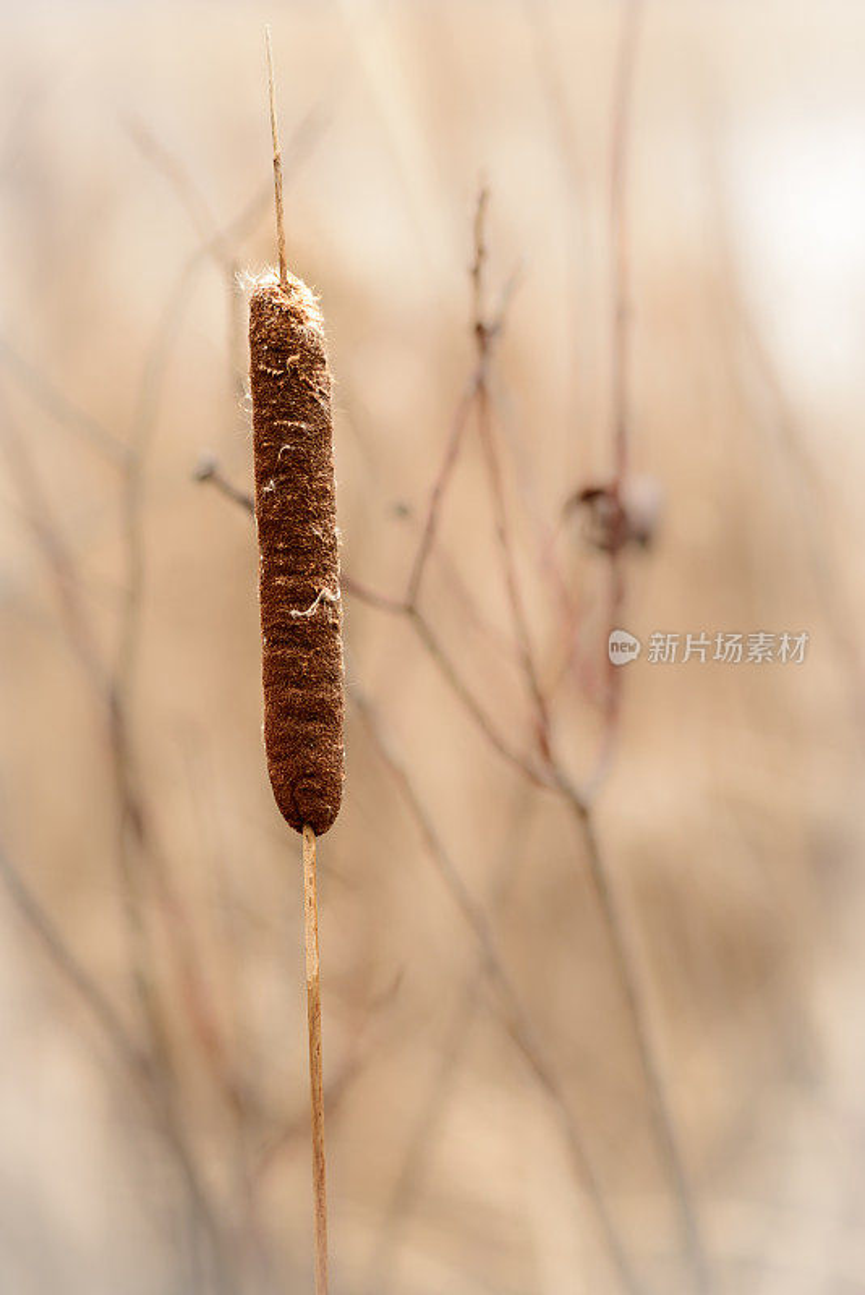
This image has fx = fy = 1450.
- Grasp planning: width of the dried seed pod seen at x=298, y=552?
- 2.2 centimetres.
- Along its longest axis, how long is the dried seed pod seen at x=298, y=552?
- 16.0 centimetres.
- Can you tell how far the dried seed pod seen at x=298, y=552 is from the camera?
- 41.6 centimetres.
